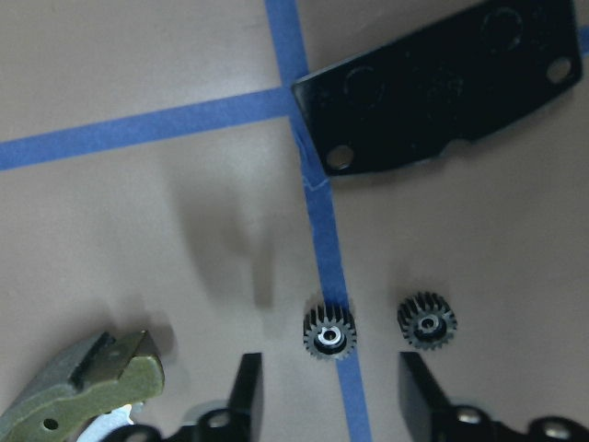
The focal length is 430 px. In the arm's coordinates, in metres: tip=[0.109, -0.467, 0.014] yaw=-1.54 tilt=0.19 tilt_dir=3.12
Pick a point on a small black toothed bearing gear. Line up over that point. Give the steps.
Small black toothed bearing gear: at (330, 331)
Spot straight below the gripper: (327, 351)
Gap right in the image ≈ 0.001 m
Gap up in the image ≈ 0.008 m
Image right, in the arm's axes = (cos(yaw), sin(yaw)) = (cos(-1.54), sin(-1.54)) = (0.031, -1.000)
Image up, in the arm's axes = (-sin(yaw), cos(yaw)) = (1.000, 0.031)
Move = gap right × image right + gap up × image up = 0.001 × (0.031, -1.000) + 0.008 × (1.000, 0.031) = (0.008, -0.001) m
New position = tip + move = (0.109, -0.467) + (0.008, -0.001) = (0.117, -0.468) m
Length of the move = √(0.008² + (-0.001)²) = 0.008 m
Lined up before the move (within 0.02 m)? 0.008 < 0.02, so yes
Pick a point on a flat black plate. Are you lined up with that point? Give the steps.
Flat black plate: at (442, 87)
Spot straight below the gripper: (327, 351)
Gap right in the image ≈ 0.037 m
Gap up in the image ≈ 0.103 m
Image right, in the arm's axes = (cos(yaw), sin(yaw)) = (cos(-1.54), sin(-1.54)) = (0.031, -1.000)
Image up, in the arm's axes = (-sin(yaw), cos(yaw)) = (1.000, 0.031)
Move = gap right × image right + gap up × image up = 0.037 × (0.031, -1.000) + 0.103 × (1.000, 0.031) = (0.104, -0.034) m
New position = tip + move = (0.109, -0.467) + (0.104, -0.034) = (0.213, -0.501) m
Length of the move = √(0.104² + (-0.034)²) = 0.109 m
Lined up (within 0.02 m)? 0.109 ≥ 0.02, so no
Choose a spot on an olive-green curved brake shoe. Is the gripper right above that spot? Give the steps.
Olive-green curved brake shoe: at (83, 397)
Spot straight below the gripper: (327, 351)
Gap right in the image ≈ -0.096 m
Gap up in the image ≈ -0.010 m
Image right, in the arm's axes = (cos(yaw), sin(yaw)) = (cos(-1.54), sin(-1.54)) = (0.031, -1.000)
Image up, in the arm's axes = (-sin(yaw), cos(yaw)) = (1.000, 0.031)
Move = gap right × image right + gap up × image up = -0.096 × (0.031, -1.000) + (-0.010) × (1.000, 0.031) = (-0.013, 0.096) m
New position = tip + move = (0.109, -0.467) + (-0.013, 0.096) = (0.096, -0.371) m
Length of the move = √((-0.013)² + 0.096²) = 0.097 m
Lined up (within 0.02 m)? 0.097 ≥ 0.02, so no
